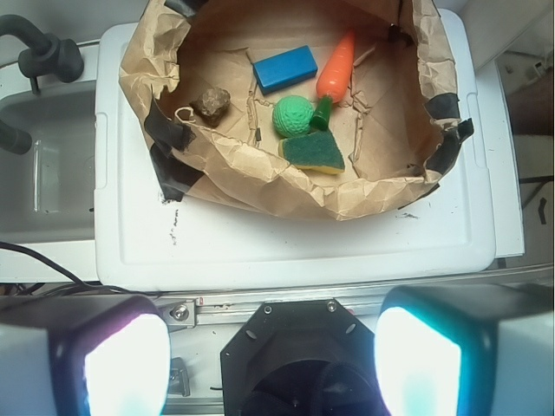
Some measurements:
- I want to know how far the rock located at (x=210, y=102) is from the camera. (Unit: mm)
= 276
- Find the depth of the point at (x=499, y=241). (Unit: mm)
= 281
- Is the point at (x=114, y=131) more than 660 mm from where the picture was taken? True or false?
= false
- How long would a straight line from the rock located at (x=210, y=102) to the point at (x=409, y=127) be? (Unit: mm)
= 203
